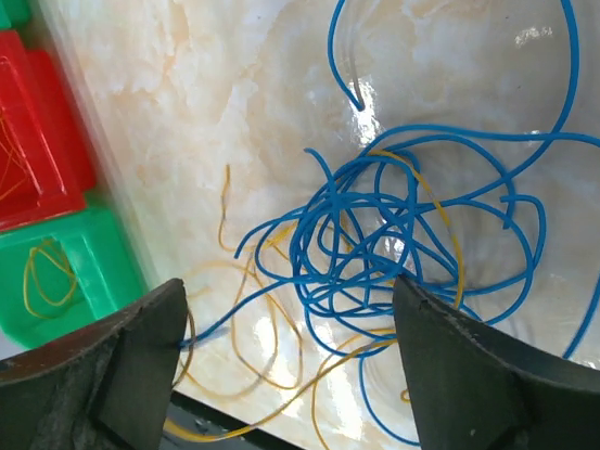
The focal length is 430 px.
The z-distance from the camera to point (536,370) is 74 millimetres.
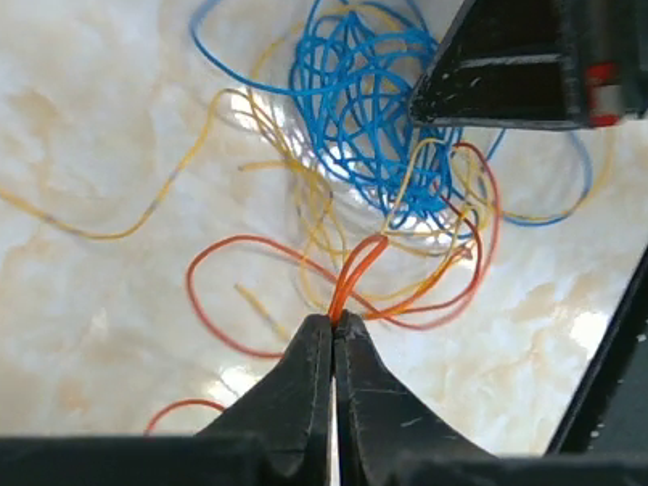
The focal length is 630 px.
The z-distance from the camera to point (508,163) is 302 millimetres.
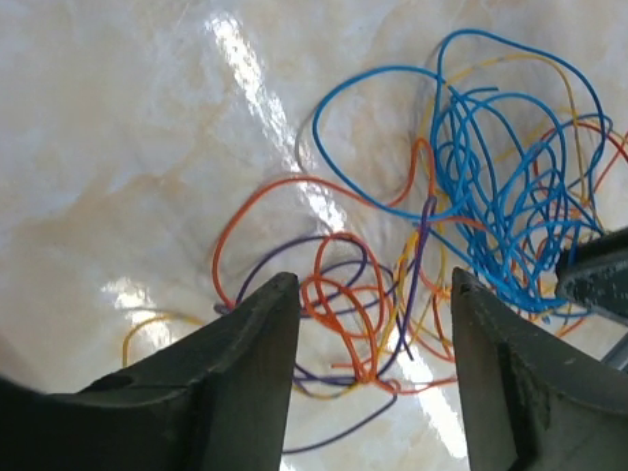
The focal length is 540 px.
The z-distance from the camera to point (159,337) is 209 millimetres.
